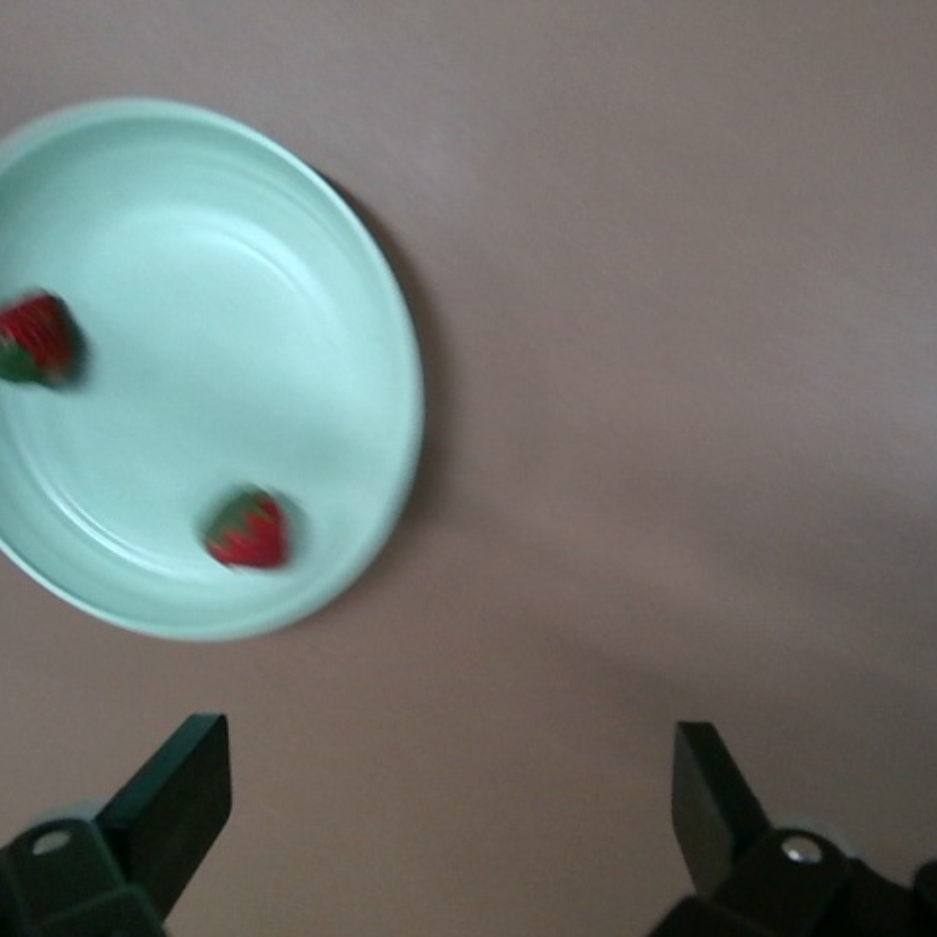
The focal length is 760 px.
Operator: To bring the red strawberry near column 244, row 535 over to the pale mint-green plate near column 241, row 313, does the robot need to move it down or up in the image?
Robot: up
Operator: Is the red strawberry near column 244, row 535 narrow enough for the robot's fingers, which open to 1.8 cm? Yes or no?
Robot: no
